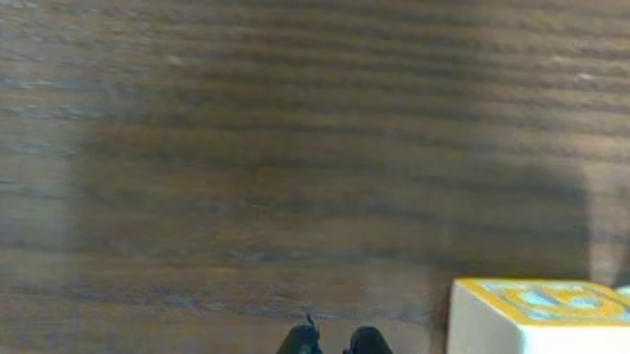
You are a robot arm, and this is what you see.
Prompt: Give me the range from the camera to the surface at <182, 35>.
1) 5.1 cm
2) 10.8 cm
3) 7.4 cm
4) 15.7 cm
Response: 2

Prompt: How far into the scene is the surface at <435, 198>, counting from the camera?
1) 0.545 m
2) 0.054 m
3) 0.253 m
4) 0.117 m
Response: 4

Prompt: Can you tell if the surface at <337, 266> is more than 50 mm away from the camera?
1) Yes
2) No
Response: 1

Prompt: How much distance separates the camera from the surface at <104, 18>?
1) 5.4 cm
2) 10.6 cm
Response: 2

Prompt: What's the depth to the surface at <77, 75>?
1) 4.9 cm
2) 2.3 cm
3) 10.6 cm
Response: 3

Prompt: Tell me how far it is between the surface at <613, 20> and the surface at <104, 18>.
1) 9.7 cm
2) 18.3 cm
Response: 1

